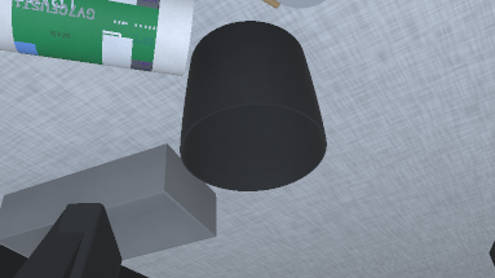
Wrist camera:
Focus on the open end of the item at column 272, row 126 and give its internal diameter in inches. 2.9
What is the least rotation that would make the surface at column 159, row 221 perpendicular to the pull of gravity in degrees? 90
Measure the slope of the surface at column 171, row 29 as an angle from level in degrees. 42
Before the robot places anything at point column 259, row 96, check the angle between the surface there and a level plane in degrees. 89
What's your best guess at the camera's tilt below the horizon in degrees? 38
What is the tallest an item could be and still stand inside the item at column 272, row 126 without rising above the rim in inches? 2.4
